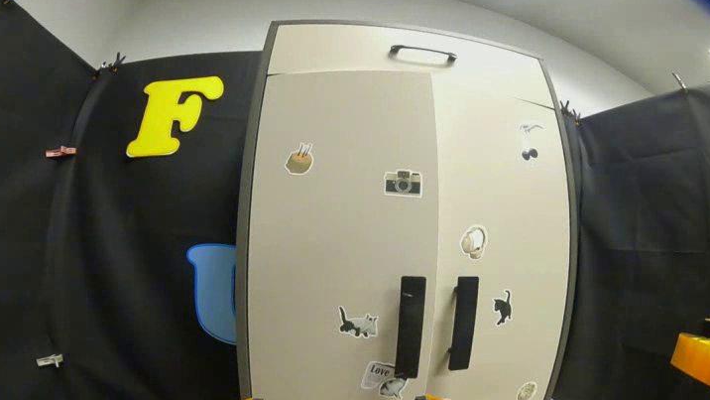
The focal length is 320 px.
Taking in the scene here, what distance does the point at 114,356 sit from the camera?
0.627 m

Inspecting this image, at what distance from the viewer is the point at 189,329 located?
74.7cm

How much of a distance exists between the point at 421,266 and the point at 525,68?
0.494m

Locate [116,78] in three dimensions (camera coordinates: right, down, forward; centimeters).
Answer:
(-86.1, -57.3, 86.1)

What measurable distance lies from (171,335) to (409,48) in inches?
39.20

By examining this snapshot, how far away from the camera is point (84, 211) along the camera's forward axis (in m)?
0.714

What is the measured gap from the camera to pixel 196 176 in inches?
33.57

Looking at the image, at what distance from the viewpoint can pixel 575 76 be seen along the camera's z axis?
1212mm

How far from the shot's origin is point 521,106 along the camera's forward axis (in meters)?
0.479

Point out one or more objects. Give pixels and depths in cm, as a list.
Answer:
- shoe cabinet (414, 52): 52.4 cm

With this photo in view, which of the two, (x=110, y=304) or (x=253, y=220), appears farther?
(x=110, y=304)

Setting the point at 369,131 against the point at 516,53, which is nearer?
the point at 369,131

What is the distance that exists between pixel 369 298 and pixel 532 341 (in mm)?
288

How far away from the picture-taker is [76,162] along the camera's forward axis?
2.416 feet

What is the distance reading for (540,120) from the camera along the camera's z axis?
0.471 metres

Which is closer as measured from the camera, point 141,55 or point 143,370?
point 143,370

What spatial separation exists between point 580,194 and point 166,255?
1.439 metres

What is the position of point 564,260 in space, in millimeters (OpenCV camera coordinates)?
(339, 93, 422)
